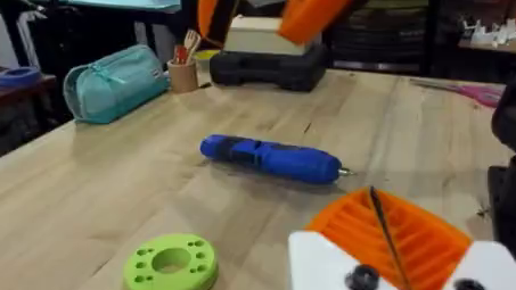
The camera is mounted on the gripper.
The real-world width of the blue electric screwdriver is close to 4 cm.
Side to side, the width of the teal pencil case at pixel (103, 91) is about 11 cm.
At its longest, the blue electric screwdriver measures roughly 21 cm.
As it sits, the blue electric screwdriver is 4 cm tall.
